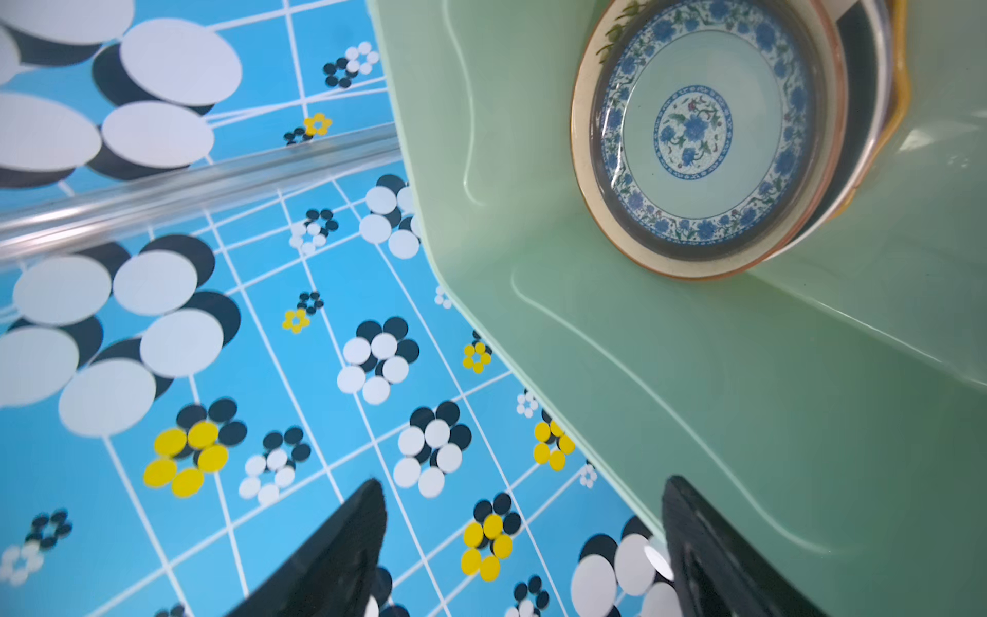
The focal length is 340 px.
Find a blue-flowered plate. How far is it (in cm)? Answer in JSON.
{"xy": [711, 95], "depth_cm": 20.4}
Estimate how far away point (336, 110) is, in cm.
48.2
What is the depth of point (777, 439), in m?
0.18
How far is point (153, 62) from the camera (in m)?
0.33
